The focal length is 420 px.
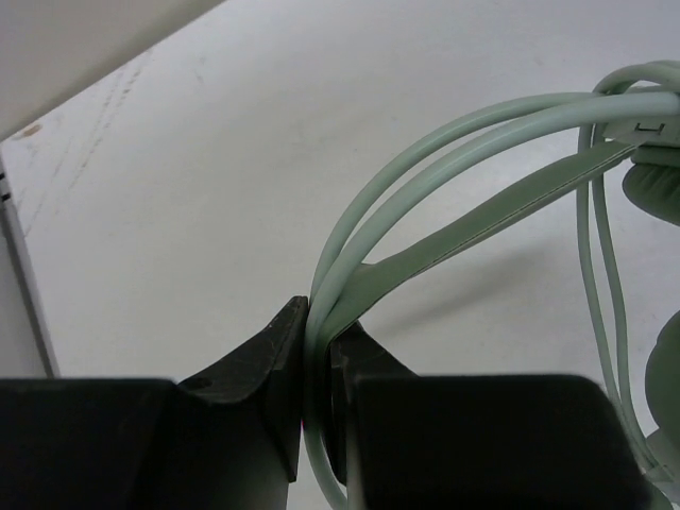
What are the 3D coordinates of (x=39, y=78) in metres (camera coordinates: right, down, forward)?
(-0.337, -0.203, 0.457)

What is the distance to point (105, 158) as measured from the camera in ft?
1.557

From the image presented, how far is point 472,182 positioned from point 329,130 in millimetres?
143

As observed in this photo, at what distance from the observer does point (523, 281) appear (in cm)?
35.0

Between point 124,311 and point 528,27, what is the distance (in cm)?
49.1

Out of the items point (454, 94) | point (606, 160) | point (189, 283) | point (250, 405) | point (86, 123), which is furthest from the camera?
point (86, 123)

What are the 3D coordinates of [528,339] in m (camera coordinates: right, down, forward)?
(0.156, 0.066, 0.348)

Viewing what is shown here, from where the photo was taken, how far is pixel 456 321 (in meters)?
0.364

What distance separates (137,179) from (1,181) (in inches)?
9.47

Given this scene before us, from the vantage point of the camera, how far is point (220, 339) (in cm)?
42.8

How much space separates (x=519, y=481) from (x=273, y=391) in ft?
0.153

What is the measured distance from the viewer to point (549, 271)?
0.344 metres

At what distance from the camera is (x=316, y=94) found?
405 mm

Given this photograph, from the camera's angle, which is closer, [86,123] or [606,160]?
[606,160]

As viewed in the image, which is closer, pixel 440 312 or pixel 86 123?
pixel 440 312

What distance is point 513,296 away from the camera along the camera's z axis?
35.2cm

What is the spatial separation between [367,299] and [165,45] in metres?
0.471

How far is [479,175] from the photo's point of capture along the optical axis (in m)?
0.362

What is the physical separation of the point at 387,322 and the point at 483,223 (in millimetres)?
277

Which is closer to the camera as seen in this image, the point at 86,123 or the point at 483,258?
the point at 483,258

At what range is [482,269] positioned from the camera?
1.178ft

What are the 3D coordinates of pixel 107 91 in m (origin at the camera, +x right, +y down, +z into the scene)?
(-0.272, -0.196, 0.476)

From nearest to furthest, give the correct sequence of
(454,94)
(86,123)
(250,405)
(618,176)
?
1. (250,405)
2. (618,176)
3. (454,94)
4. (86,123)
